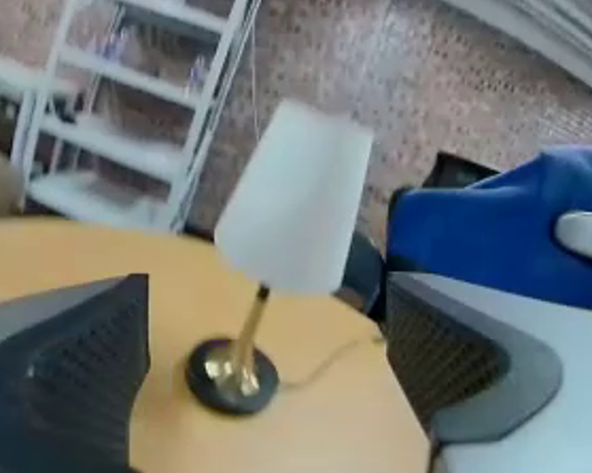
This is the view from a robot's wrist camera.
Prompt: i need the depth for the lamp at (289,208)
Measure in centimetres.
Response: 32.1 centimetres from the camera.

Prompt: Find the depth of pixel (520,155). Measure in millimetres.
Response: The depth is 2625 millimetres.

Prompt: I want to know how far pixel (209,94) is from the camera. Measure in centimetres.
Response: Somewhere near 153.3 centimetres.

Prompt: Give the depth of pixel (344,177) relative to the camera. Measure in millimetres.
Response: I'd estimate 324 millimetres.

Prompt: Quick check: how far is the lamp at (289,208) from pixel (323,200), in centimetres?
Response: roughly 3.5 centimetres

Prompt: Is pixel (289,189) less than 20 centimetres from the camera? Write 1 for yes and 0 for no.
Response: 0

